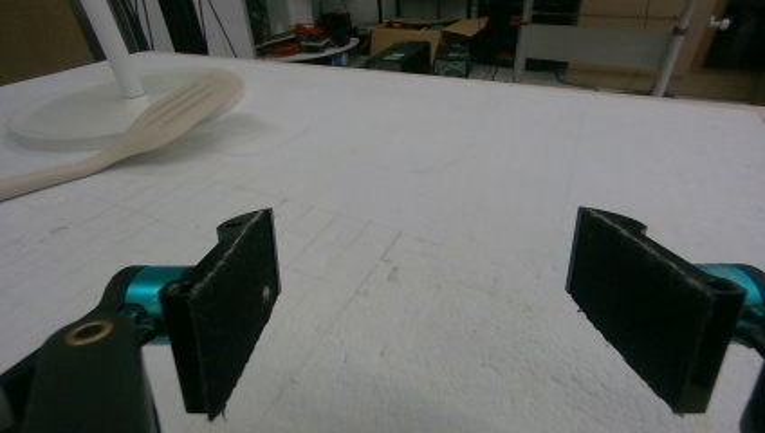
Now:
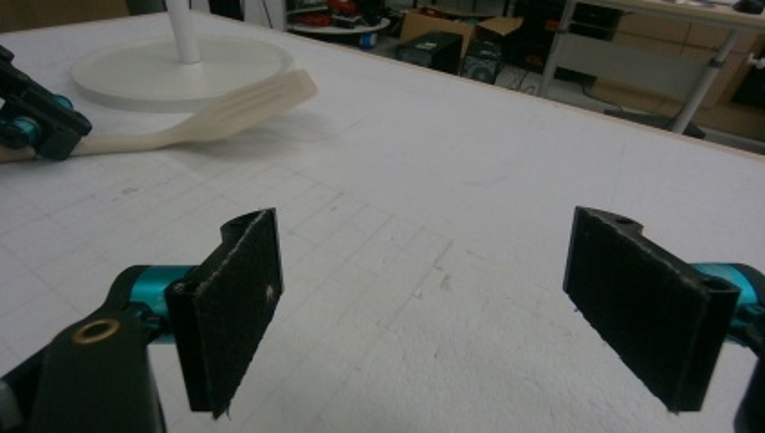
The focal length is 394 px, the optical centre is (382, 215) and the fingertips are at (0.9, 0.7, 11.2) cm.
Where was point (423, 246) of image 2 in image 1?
[369, 241]
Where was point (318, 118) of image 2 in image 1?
[265, 130]
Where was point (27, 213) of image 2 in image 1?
out of view
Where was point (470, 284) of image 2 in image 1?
[420, 272]
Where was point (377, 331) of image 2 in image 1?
[317, 336]
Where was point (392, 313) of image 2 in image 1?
[334, 314]
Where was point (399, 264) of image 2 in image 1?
[343, 262]
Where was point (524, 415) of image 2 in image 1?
[480, 406]
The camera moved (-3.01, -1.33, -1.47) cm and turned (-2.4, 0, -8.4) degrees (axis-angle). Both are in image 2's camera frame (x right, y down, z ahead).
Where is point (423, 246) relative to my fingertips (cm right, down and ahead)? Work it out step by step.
In image 1: (369, 241)
Lens distortion: small
With the camera's turn undone = (369, 241) rotated by (2.4, 0, 8.4) degrees = (367, 222)
Shift in x = 367 − 423 = -56 px
Pixels from centre = 367 − 382 = -15 px
Depth = (focal length × move right − pixels from centre × move ahead) / shift = (394 × (-3.01) − (-15) × (-1.47)) / (-56) = (-1185.94 − 22.05) / (-56) = -1207.99 / (-56) = 21.6 cm
Right of the camera = (x − centre x) × depth / focal length = (423 − 382) × 21.6 / 394 = 2.2 cm
Down from the camera = (y − centre y) × depth / focal length = (246 − 215) × 21.6 / 394 = 1.7 cm
Offset = (right, down, depth) − fingertips = (2.2, 1.7, 21.6) − (0.9, 0.7, 11.2) = (1.3, 1.0, 10.4) cm
Would the fingertips close on that exact spot? no
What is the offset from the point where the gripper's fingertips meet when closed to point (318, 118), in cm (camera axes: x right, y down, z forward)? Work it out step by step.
In image 1: (265, 130)
Lens distortion: small
With the camera's turn undone = (265, 130) rotated by (2.4, 0, 8.4) degrees = (279, 96)
Shift in x = 279 − 318 = -39 px
Pixels from centre = 279 − 382 = -103 px
Depth = (focal length × move right − pixels from centre × move ahead) / shift = (394 × (-3.01) − (-103) × (-1.47)) / (-39) = (-1185.94 − 151.41) / (-39) = -1337.35 / (-39) = 34.3 cm
Right of the camera = (x − centre x) × depth / focal length = (318 − 382) × 34.3 / 394 = -5.6 cm
Down from the camera = (y − centre y) × depth / focal length = (118 − 215) × 34.3 / 394 = -8.4 cm
Offset = (right, down, depth) − fingertips = (-5.6, -8.4, 34.3) − (0.9, 0.7, 11.2) = (-6.5, -9.1, 23.1) cm
Would the fingertips close on that exact spot? no
